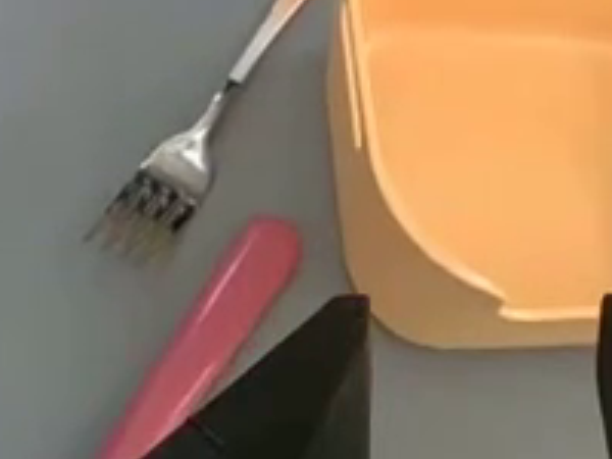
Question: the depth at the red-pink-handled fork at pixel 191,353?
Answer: 28.1 cm.

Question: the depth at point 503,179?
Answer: 33.3 cm.

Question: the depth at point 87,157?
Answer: 31.0 cm.

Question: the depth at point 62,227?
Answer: 29.9 cm.

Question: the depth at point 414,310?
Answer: 27.2 cm.

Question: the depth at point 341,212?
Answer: 31.5 cm.

